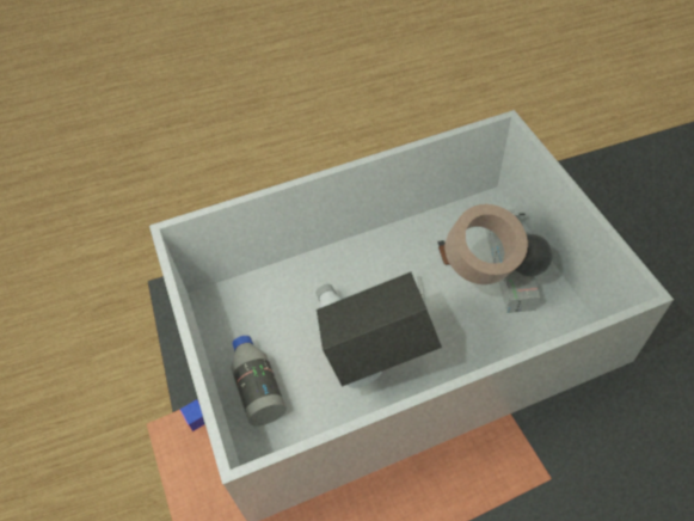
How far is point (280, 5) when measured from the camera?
2.728 m

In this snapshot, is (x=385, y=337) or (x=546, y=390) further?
(x=546, y=390)

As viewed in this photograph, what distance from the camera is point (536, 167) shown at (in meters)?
1.027

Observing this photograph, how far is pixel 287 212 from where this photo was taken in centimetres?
102.0

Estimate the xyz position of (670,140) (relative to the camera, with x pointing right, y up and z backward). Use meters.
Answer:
(0.621, 0.230, -1.238)

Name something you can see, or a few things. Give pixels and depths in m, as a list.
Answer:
- block [194, 415]: 0.925 m
- bottle [256, 382]: 0.915 m
- box [376, 329]: 0.838 m
- ball [535, 256]: 0.967 m

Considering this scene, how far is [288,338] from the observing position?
1.018m

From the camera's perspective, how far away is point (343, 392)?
96.0cm

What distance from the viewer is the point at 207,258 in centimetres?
103.2

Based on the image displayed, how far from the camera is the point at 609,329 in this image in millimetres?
825

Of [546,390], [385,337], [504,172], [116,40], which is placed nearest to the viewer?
[385,337]

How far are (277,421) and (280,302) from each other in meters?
0.201

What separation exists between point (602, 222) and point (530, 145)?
7.20 inches

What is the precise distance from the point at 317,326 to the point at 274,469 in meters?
0.313

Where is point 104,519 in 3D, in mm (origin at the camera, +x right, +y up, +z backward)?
(-559, -596, -1525)

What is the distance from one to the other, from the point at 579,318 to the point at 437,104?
1456 mm

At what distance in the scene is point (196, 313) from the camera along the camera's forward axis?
1.054 meters

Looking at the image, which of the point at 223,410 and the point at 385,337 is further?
the point at 223,410
